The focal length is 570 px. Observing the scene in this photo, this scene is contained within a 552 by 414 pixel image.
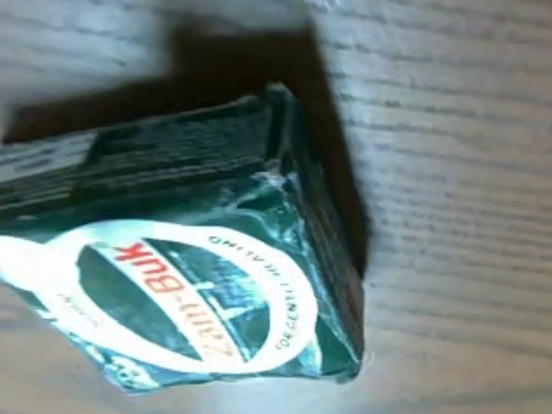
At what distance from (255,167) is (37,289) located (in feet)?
0.172

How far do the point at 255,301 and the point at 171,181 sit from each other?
0.028m

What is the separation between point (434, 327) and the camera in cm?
15.5

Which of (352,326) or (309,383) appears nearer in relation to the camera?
(352,326)

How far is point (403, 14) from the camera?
3.62 inches

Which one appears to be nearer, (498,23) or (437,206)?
(498,23)

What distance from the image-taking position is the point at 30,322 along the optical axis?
16.9 centimetres

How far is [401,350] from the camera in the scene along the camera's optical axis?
165 mm

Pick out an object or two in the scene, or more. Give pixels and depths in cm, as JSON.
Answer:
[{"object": "box", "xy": [168, 246], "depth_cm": 10.0}]

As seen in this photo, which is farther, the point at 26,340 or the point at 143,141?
the point at 26,340

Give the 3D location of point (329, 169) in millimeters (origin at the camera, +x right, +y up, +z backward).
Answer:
(11, 8, -117)

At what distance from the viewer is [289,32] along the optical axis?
9.7 centimetres

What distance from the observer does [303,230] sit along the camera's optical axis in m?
0.096

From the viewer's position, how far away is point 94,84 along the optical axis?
108 mm

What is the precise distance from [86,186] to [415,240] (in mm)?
72

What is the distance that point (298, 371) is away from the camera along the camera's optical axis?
122 mm

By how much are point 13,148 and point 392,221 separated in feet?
0.260

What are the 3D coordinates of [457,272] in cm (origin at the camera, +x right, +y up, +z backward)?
(4.5, -1.6, -13.7)
